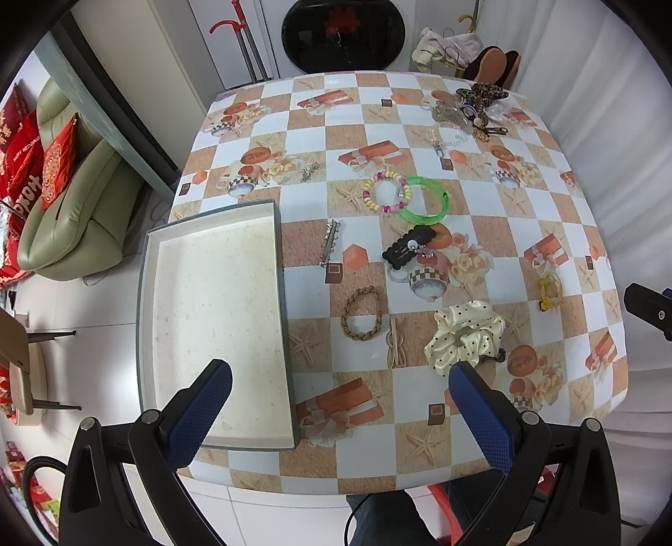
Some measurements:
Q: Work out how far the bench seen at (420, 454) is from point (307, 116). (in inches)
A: I get 19 inches.
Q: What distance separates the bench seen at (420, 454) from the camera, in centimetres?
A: About 21 centimetres.
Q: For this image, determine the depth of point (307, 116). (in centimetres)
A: About 35 centimetres from the camera.
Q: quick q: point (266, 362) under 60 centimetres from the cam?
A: Yep
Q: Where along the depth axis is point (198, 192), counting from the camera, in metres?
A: It's 0.32 metres away.
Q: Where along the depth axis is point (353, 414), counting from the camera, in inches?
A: Point (353, 414) sits about 9 inches away.
